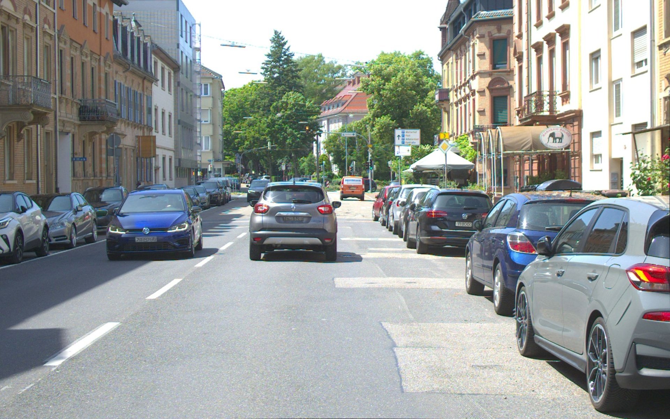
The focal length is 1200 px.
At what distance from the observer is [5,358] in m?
10.7

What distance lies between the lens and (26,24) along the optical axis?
40746 millimetres

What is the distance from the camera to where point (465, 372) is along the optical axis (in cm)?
1001

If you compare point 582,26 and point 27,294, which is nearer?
point 27,294

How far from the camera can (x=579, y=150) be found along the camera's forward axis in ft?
151

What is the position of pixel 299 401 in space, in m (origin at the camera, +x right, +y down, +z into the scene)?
(-0.24, 1.39, 8.50)

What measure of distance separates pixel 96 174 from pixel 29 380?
45.7m

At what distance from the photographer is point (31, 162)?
136 feet

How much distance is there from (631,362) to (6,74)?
33508mm

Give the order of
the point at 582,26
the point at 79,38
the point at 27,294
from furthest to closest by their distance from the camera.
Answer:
the point at 79,38 > the point at 582,26 > the point at 27,294

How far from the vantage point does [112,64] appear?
2276 inches

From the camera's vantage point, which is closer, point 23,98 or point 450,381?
point 450,381

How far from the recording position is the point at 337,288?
18.0 m

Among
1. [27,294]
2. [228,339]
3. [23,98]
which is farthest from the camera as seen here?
[23,98]

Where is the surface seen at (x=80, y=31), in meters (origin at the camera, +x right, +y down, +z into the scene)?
(-10.47, -7.14, 49.53)

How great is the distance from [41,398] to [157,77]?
2546 inches

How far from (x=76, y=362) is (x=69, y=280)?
380 inches

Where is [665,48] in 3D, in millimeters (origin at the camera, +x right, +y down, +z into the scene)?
(9077, -4248, 32645)

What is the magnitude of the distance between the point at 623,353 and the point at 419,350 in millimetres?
4009

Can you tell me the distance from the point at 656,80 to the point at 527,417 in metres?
27.4

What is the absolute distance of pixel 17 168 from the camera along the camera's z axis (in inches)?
1589

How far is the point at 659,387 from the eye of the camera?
24.1ft

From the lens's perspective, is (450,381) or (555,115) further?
(555,115)
